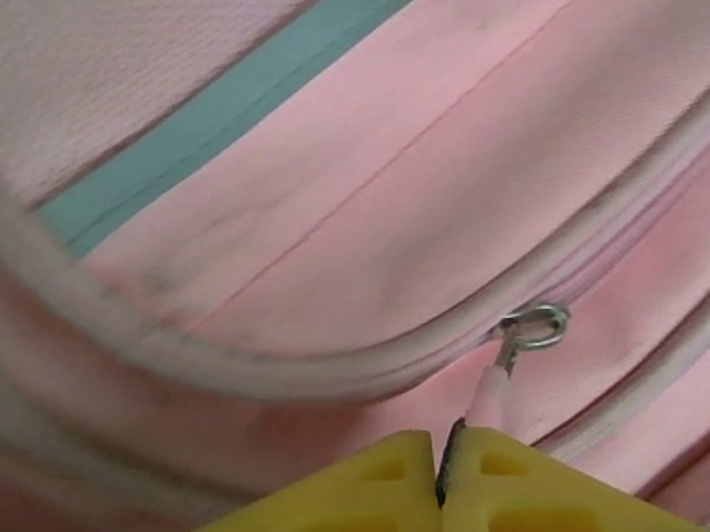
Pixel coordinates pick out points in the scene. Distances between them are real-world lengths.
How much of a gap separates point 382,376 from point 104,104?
0.183 feet

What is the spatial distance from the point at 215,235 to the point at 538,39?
0.216 feet

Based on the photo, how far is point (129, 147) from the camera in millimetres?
103

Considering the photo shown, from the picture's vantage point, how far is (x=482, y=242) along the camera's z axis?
0.109m

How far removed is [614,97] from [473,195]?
1.22 inches

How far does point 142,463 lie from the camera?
105 mm

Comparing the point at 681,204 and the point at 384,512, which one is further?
the point at 681,204

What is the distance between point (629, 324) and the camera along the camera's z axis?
0.118 metres

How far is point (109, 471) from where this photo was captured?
10.5 centimetres

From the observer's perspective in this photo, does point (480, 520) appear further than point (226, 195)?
No

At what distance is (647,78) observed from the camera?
0.381ft

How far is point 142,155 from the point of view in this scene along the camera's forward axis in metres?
0.104

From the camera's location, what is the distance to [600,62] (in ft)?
0.388

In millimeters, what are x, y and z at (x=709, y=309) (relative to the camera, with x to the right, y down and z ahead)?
(62, 8, 118)

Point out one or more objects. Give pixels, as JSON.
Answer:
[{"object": "small metal ring", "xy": [532, 325]}]

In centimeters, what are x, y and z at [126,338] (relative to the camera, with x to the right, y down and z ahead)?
(-3.1, 1.0, 10.0)
